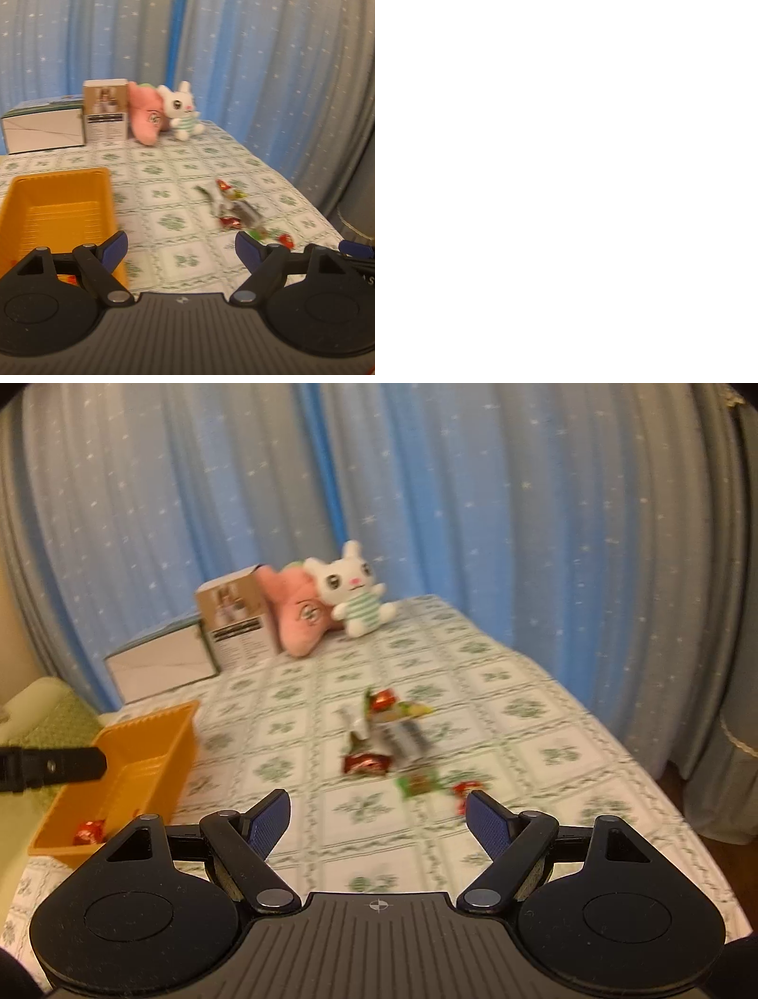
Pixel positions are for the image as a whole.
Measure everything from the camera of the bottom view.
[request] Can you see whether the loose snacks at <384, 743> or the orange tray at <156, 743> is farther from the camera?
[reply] Between the orange tray at <156, 743> and the loose snacks at <384, 743>, the one that lies farther from the camera is the orange tray.
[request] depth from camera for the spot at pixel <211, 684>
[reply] The camera depth at the spot at pixel <211, 684> is 67.0 cm.
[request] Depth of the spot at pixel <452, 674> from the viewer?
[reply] The distance between the lens and the spot at pixel <452, 674> is 49.7 cm.
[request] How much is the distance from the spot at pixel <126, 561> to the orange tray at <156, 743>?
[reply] The estimated distance from the orange tray at <156, 743> to the spot at pixel <126, 561> is 86.3 cm.
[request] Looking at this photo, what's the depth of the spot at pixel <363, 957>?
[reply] Measured from the camera, the spot at pixel <363, 957> is 4.3 cm away.
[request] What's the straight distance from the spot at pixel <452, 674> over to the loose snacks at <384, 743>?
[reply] The vector from the spot at pixel <452, 674> to the loose snacks at <384, 743> has a length of 16.2 cm.
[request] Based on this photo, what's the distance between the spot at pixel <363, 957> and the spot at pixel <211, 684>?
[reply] The segment joining the spot at pixel <363, 957> and the spot at pixel <211, 684> has a length of 71.8 cm.
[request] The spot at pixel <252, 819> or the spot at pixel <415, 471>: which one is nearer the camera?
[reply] Looking at the spot at pixel <252, 819> and the spot at pixel <415, 471>, what sits nearer the lens is the spot at pixel <252, 819>.
